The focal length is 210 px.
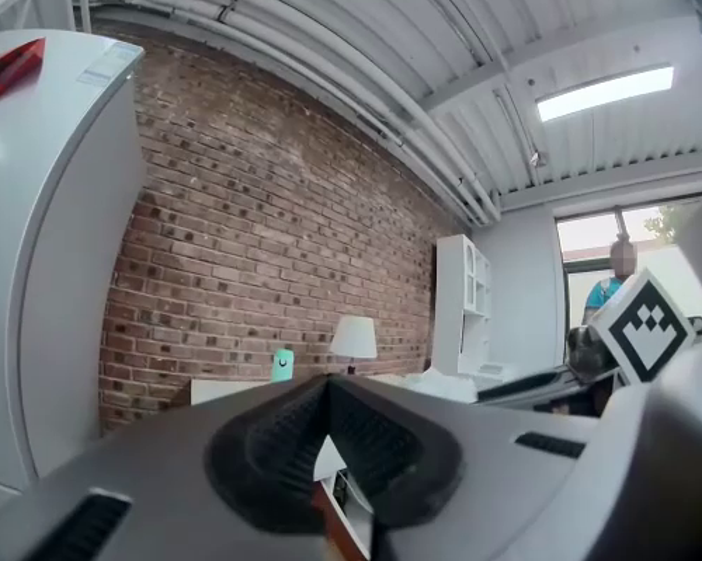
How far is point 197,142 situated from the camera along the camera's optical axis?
685 mm

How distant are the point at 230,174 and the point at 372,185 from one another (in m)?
0.982

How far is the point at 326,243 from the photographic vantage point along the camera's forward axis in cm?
114.7

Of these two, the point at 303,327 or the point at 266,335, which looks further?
the point at 303,327

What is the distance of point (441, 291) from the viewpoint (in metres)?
1.807

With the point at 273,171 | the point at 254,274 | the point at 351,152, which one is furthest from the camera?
the point at 351,152

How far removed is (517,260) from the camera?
7.880ft

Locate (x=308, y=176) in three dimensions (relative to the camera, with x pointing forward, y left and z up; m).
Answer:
(1.083, 0.228, 0.585)

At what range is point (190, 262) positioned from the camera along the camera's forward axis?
2.248ft

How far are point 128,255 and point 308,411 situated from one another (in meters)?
0.907

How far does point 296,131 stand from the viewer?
104.4 centimetres

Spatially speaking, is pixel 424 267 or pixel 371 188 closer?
pixel 371 188

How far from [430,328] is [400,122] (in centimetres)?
170.7

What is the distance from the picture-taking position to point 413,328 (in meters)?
1.681

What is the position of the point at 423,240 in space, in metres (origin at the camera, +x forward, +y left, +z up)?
(1.877, -0.659, 0.359)

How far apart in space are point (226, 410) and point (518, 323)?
3054 mm

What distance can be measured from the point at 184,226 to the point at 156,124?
510 millimetres

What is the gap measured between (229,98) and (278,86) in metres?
0.373

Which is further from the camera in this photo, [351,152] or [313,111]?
[351,152]

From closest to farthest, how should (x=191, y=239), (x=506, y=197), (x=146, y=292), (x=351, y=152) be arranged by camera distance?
(x=146, y=292), (x=191, y=239), (x=351, y=152), (x=506, y=197)

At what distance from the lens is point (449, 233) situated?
2.327 metres

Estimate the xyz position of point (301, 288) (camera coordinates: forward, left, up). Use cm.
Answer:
(102.4, 24.6, -3.9)

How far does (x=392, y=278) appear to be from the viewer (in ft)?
4.995
